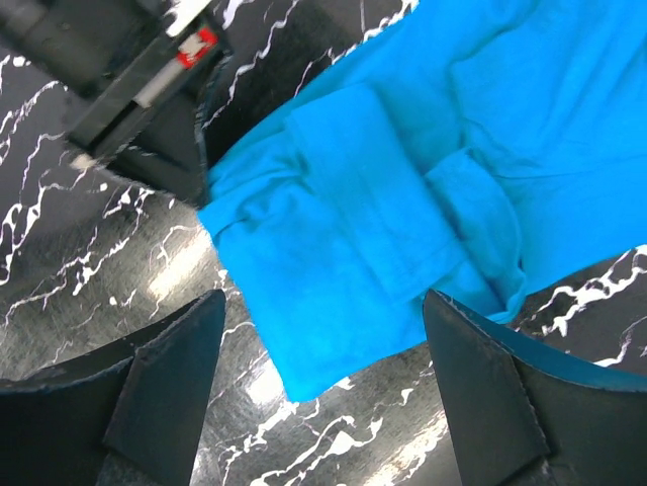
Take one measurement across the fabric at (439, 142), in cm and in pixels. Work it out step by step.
Physical span ≈ 19.9 cm
Endpoints: (384, 31), (520, 306)
Span in pixels = √((520 − 384)² + (306 − 31)²) = 307 px
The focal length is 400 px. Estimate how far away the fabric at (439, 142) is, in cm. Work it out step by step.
Depth = focal length × physical span / span in pixels = 400 × 19.9 / 307 = 25.9 cm
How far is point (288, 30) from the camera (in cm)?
27.8
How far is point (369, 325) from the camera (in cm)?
25.4
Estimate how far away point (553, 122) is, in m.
0.241
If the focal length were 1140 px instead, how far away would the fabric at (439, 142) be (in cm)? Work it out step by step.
Depth = focal length × physical span / span in pixels = 1140 × 19.9 / 307 = 73.9 cm
